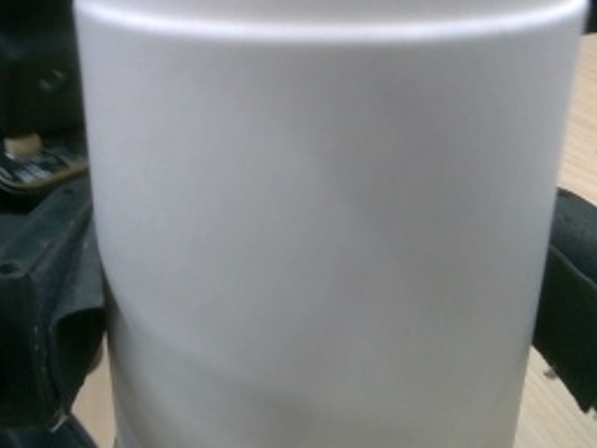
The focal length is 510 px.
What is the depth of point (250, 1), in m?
0.043
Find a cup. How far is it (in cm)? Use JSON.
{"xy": [325, 178], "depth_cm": 4.7}
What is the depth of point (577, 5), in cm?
5.2
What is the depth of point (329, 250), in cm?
5.0
